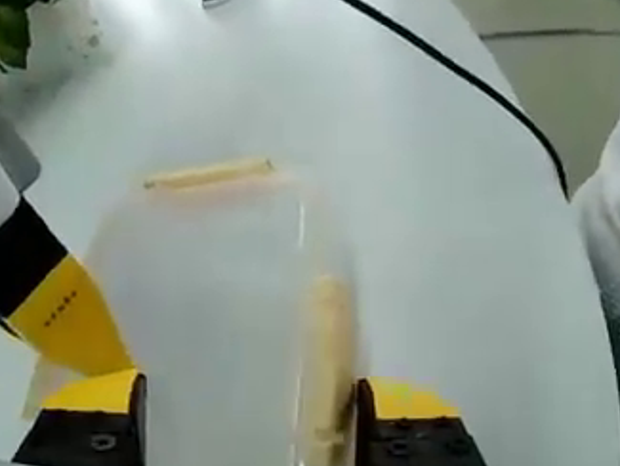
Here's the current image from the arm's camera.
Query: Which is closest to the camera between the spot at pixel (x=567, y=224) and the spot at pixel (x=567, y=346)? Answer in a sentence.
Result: It looks like the spot at pixel (x=567, y=346) is nearer.
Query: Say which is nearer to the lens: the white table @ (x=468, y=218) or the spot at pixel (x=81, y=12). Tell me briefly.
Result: Should be the white table @ (x=468, y=218).
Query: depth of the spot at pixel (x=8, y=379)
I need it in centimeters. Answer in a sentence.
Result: It's 20.9cm away.
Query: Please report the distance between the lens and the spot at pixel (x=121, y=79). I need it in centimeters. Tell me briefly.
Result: Roughly 42.7cm from the viewpoint.
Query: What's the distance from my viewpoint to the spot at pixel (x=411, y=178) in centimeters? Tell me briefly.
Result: Approximately 24.3cm.
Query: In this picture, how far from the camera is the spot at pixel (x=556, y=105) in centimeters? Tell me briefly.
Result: 127.2cm, roughly.
